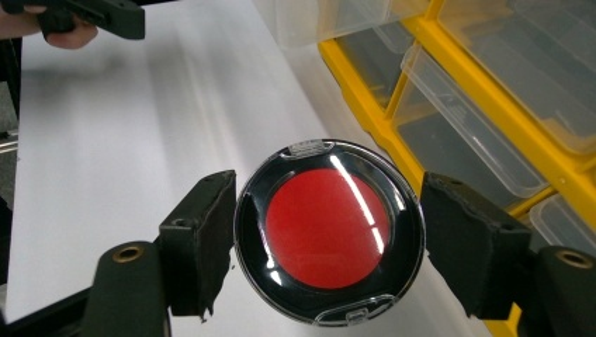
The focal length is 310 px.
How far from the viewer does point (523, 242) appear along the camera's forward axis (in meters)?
0.065

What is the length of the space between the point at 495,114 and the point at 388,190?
0.119 metres

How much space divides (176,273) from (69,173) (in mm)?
258

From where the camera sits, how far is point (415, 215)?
3.20 inches

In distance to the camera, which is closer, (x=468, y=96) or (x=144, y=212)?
(x=468, y=96)

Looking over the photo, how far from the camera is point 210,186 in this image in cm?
8.7

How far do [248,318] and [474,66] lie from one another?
0.696 feet

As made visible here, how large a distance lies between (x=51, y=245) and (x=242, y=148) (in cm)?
16.4

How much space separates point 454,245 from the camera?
0.261 feet

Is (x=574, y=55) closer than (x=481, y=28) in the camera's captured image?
Yes

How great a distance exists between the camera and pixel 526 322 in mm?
64

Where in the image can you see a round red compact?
(328, 232)

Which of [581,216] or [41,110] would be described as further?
[41,110]

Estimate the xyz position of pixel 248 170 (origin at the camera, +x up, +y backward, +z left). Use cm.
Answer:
(-0.1, -26.8, 4.3)

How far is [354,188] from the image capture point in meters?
0.085

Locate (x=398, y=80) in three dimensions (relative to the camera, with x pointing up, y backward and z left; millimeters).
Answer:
(70, -238, -80)

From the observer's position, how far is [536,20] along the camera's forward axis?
0.140m

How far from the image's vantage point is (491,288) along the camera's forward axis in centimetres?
6.9
